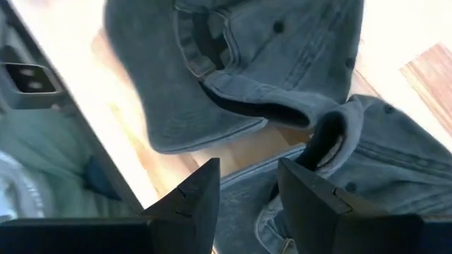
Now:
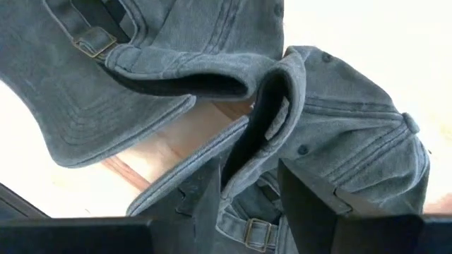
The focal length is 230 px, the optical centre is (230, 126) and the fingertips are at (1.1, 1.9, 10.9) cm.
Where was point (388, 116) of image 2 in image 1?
[448, 176]
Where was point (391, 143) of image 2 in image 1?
[448, 204]
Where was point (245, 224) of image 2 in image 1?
[282, 241]
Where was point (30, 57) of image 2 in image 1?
[154, 69]
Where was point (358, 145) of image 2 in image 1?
[409, 197]
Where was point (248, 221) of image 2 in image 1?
[286, 240]
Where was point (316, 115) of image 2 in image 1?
[370, 158]
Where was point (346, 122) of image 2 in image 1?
[400, 171]
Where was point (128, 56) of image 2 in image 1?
[222, 80]
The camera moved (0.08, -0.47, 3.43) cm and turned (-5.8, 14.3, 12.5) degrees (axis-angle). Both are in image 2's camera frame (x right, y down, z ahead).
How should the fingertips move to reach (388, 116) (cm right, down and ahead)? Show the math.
Match in image 1: (448, 176)
Lens distortion: small
Without the rotation = (448, 176) rotated by (5.8, -14.3, -12.5) degrees = (360, 112)
Shift in x = 360 - 388 = -28 px
Pixels from centre = 360 - 230 = 130 px
Depth = (focal length * move right - pixels from centre * move ahead) / shift = (230 * 0.08 - 130 * 3.43) / (-28) = (18.4 - 445.9) / (-28) = -427.5 / (-28) = 15.3 cm
Right of the camera = (x - centre x) * depth / focal length = (388 - 230) * 15.3 / 230 = 10.5 cm
Down from the camera = (y - centre y) * depth / focal length = (116 - 126) * 15.3 / 230 = -0.7 cm
Offset = (right, down, depth) - fingertips = (10.5, -0.7, 15.3) - (1.1, 1.9, 10.9) = (9.4, -2.6, 4.4) cm
Would the fingertips close on that exact spot? no
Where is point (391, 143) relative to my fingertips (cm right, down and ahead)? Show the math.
Match in image 1: (448, 204)
Lens distortion: small
Without the rotation = (448, 204) rotated by (5.8, -14.3, -12.5) degrees = (363, 134)
Shift in x = 363 - 391 = -28 px
Pixels from centre = 363 - 230 = 133 px
Depth = (focal length * move right - pixels from centre * move ahead) / shift = (230 * 0.08 - 133 * 3.43) / (-28) = (18.4 - 456.19) / (-28) = -437.79 / (-28) = 15.6 cm
Right of the camera = (x - centre x) * depth / focal length = (391 - 230) * 15.6 / 230 = 10.9 cm
Down from the camera = (y - centre y) * depth / focal length = (143 - 126) * 15.6 / 230 = 1.2 cm
Offset = (right, down, depth) - fingertips = (10.9, 1.2, 15.6) - (1.1, 1.9, 10.9) = (9.8, -0.7, 4.7) cm
Would the fingertips close on that exact spot? no
